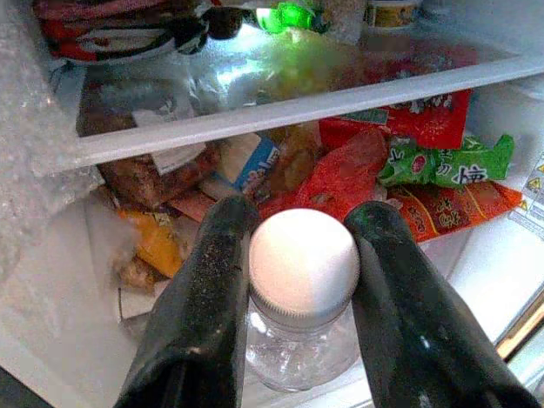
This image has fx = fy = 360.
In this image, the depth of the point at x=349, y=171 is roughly 440 millimeters.
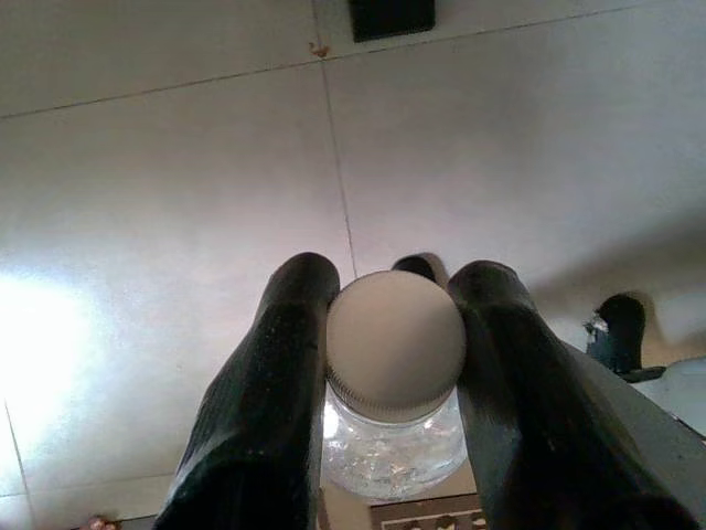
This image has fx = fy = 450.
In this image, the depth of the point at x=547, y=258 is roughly 630 millimeters.
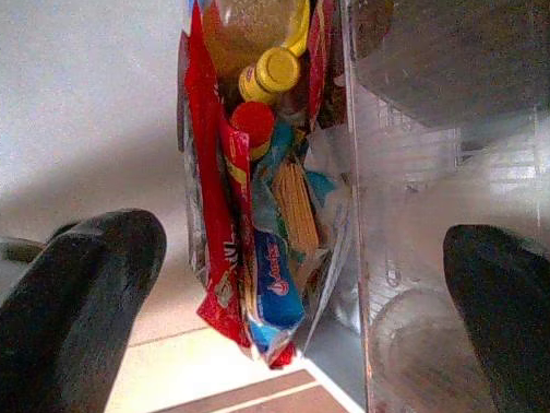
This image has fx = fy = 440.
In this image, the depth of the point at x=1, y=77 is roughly 537 millimeters.
